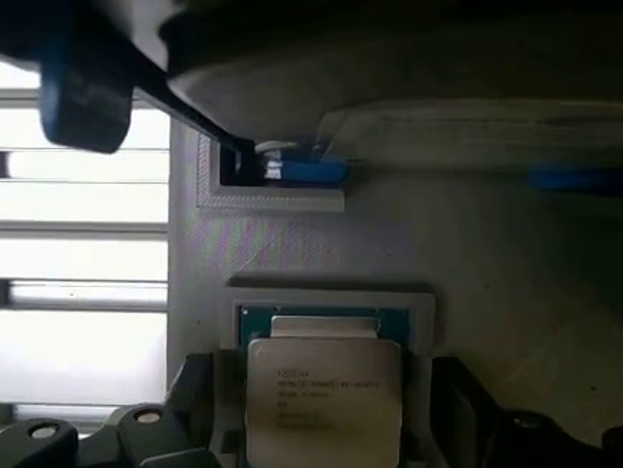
Tell me the distance between the camera and the spot at pixel (259, 277). (Unit: cm)
16.3
Determine whether the spot at pixel (168, 457) is positioned farther from the camera than the spot at pixel (554, 352).
No
Give me the range from the camera to the cpu at (325, 411). (Unit: cm)
15.5
